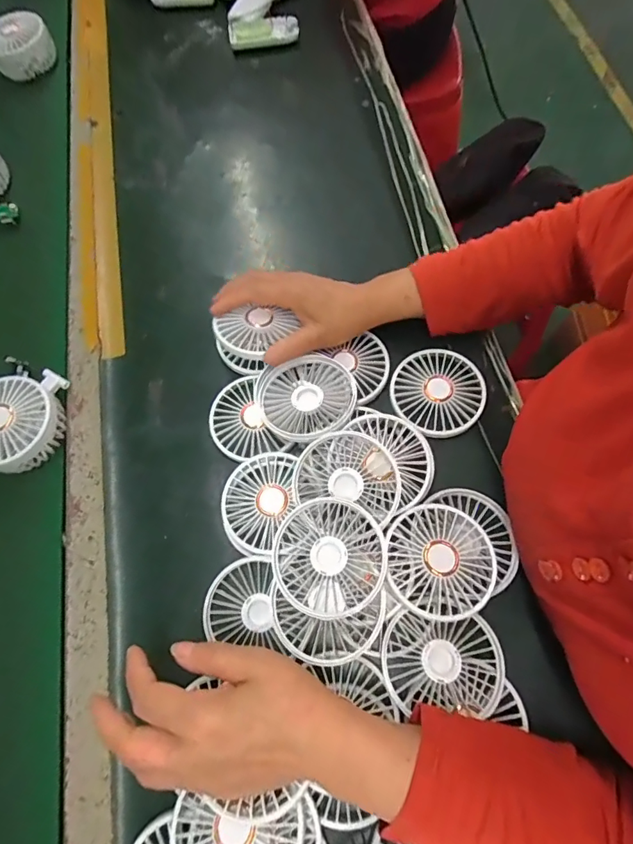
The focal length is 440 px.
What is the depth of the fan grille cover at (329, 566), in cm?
35.8
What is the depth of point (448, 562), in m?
0.34
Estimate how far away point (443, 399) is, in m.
0.42
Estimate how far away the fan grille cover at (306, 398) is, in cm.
41.1
